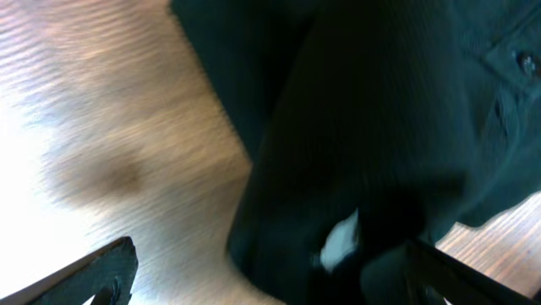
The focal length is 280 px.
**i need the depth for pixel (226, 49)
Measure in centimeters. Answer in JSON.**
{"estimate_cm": 11.8}

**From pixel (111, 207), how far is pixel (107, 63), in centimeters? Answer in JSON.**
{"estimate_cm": 5.7}

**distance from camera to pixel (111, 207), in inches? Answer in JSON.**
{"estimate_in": 4.4}

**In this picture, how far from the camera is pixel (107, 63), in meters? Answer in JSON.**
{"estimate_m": 0.102}

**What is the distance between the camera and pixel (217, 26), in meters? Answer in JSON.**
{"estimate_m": 0.114}

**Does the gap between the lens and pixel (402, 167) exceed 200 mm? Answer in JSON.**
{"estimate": false}

